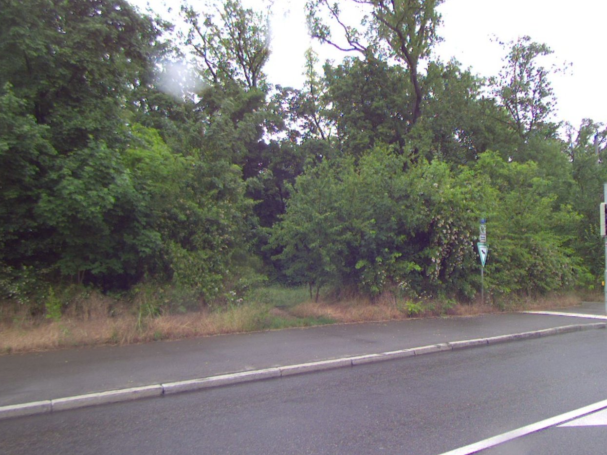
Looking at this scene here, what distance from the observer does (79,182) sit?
1006 cm

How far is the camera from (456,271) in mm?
15259

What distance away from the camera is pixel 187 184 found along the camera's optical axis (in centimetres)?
1298

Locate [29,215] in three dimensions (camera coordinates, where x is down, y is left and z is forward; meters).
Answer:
(-0.24, 5.86, 10.57)

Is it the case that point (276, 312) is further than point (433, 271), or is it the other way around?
point (433, 271)

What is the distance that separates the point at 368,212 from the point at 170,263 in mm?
5905

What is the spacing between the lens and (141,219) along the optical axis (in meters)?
11.2

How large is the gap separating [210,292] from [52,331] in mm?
3635

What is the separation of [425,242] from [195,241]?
6619 millimetres

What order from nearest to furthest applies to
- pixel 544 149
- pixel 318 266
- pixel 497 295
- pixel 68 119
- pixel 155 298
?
pixel 68 119
pixel 155 298
pixel 318 266
pixel 497 295
pixel 544 149

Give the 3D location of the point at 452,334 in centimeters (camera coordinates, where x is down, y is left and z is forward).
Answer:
(199, -290, 908)

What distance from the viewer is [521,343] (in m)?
8.57

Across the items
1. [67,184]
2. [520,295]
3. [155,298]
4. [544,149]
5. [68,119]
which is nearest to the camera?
[67,184]

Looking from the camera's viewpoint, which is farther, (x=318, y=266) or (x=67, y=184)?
(x=318, y=266)

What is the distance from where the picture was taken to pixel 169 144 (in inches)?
488

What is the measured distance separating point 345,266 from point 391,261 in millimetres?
1720

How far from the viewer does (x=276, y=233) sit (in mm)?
14395

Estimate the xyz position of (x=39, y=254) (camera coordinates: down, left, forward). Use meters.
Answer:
(0.61, 6.11, 11.40)

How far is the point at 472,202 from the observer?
44.3 ft

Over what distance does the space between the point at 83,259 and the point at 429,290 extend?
945cm

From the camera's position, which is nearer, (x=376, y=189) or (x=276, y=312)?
(x=276, y=312)

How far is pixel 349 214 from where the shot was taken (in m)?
13.5

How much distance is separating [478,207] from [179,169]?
8.41 metres
